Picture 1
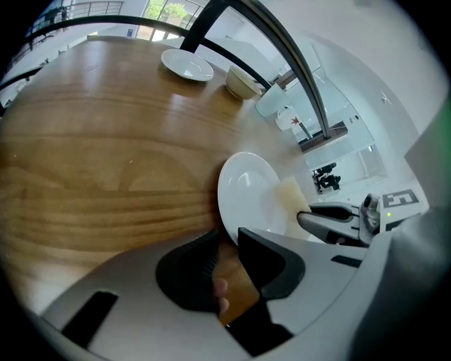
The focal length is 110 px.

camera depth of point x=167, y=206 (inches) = 3.5
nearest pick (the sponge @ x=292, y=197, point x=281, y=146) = sponge @ x=292, y=197
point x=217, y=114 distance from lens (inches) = 6.8
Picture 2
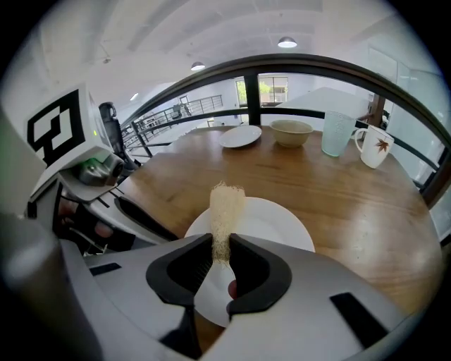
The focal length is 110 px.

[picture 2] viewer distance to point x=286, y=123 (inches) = 10.6
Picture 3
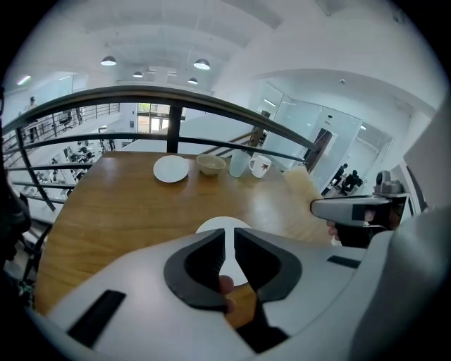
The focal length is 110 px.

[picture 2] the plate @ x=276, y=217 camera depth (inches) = 4.9
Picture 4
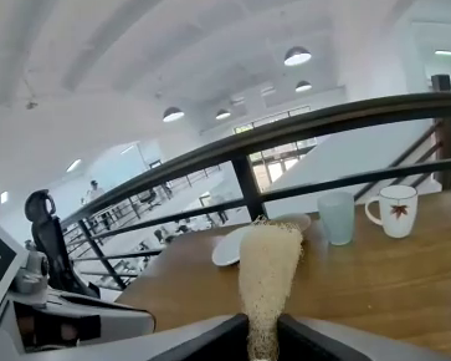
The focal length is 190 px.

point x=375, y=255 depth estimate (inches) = 10.3
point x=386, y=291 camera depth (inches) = 7.2
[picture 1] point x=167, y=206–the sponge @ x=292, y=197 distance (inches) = 7.3
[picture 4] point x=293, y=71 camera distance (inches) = 167.2
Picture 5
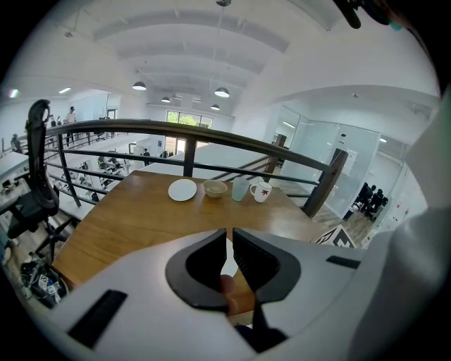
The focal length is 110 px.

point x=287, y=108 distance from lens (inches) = 110.1
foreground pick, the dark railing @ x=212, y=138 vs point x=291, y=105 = dark railing @ x=212, y=138
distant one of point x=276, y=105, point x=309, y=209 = point x=276, y=105
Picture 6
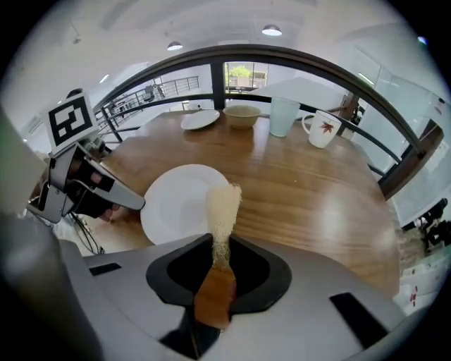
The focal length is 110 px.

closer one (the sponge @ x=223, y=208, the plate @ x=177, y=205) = sponge
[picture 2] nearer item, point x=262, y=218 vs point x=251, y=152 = point x=262, y=218
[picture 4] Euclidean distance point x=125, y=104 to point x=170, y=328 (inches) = 188.5
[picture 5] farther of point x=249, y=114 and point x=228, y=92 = point x=249, y=114
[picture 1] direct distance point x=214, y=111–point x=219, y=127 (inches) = 1.4
